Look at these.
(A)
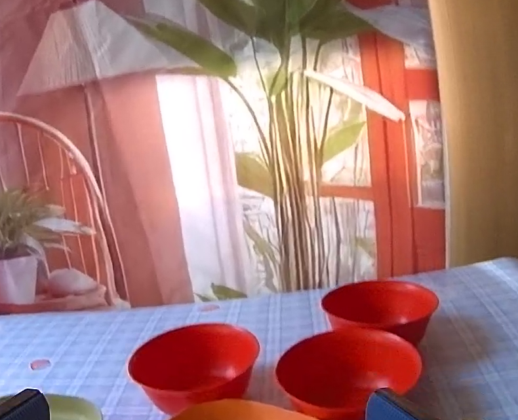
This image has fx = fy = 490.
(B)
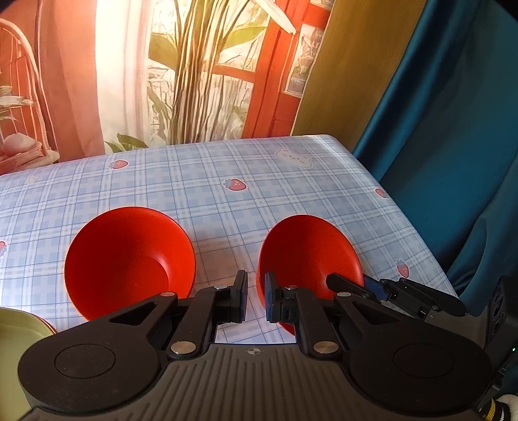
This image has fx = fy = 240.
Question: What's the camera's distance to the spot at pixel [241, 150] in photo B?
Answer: About 15.3 in from the camera.

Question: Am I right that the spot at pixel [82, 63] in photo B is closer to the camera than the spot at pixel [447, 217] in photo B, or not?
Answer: yes

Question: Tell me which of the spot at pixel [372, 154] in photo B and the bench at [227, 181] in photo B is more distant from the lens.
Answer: It would be the spot at pixel [372, 154] in photo B.

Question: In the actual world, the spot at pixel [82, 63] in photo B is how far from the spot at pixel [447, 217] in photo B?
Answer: The distance is about 26.5 in.

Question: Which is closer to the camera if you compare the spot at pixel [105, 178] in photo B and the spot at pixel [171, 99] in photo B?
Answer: The spot at pixel [105, 178] in photo B is nearer the lens.

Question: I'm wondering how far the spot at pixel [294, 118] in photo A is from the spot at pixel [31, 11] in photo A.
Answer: About 17.4 in.

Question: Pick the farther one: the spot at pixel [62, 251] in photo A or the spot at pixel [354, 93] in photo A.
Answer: The spot at pixel [62, 251] in photo A lies farther out.

